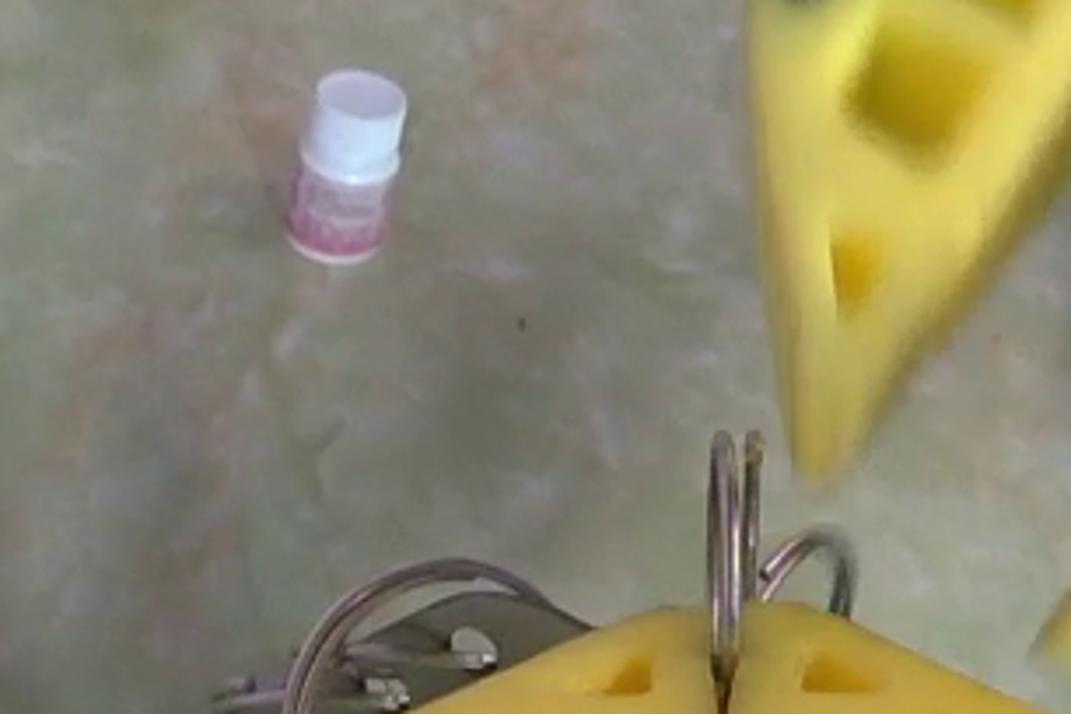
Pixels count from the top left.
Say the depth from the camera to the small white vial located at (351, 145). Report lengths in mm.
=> It's 380 millimetres away.
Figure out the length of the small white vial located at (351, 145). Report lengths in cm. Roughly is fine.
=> That's around 6 centimetres.
